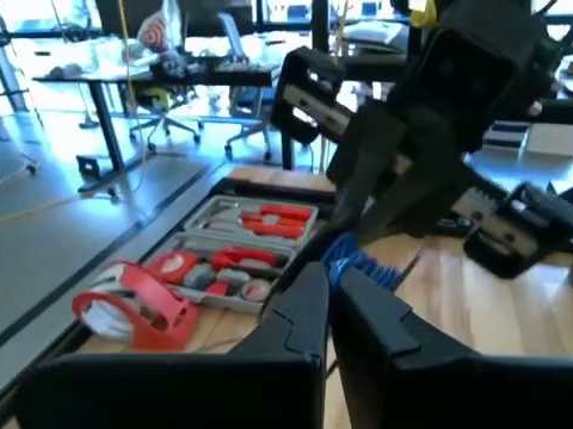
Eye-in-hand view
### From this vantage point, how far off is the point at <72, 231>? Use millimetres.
Maybe 2279 mm.

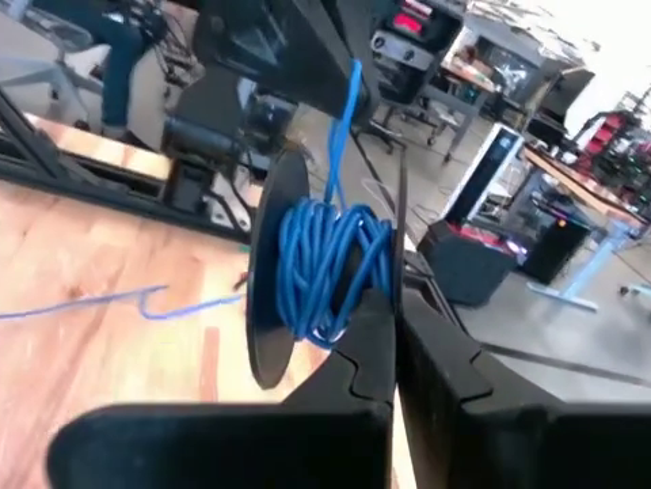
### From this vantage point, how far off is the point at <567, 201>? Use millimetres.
Maybe 3184 mm.

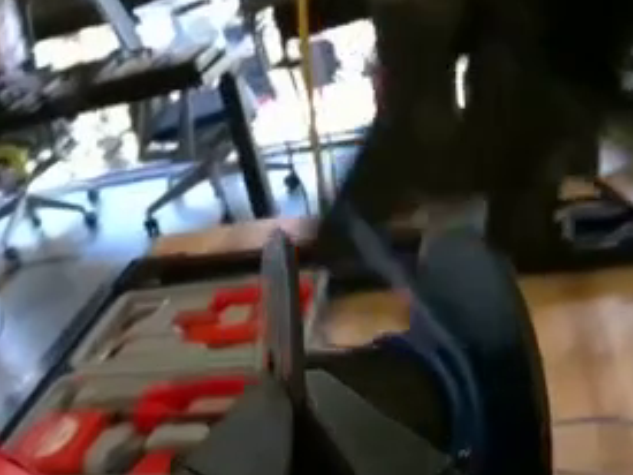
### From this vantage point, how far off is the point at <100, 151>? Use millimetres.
Maybe 3662 mm.

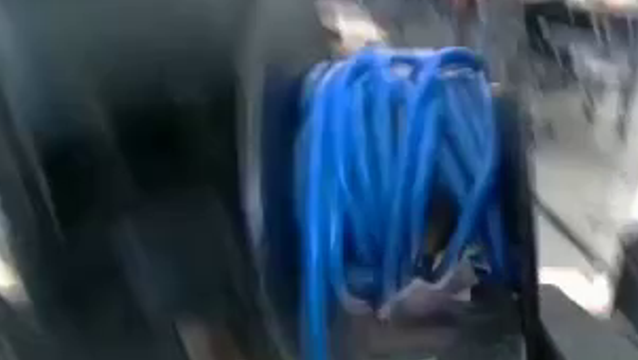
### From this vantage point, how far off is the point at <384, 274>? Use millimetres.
Maybe 116 mm.

